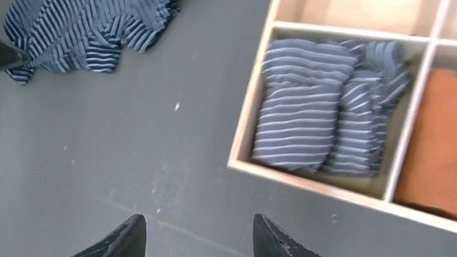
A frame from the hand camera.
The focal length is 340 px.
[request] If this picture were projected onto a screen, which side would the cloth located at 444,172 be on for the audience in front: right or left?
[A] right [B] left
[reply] A
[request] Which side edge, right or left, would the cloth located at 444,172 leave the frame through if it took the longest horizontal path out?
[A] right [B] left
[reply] B
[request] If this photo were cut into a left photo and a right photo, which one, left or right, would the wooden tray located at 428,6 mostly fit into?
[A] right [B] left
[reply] A
